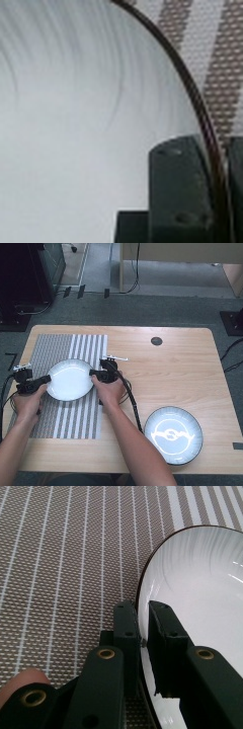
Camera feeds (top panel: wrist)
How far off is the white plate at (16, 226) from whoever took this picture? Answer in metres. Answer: 0.160 m
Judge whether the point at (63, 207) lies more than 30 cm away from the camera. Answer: No
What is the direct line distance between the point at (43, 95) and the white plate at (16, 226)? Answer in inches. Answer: 1.6 in
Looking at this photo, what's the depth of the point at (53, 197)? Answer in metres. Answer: 0.152 m
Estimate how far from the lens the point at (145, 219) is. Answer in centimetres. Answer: 8.7 cm
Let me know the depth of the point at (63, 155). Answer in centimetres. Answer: 15.7 cm
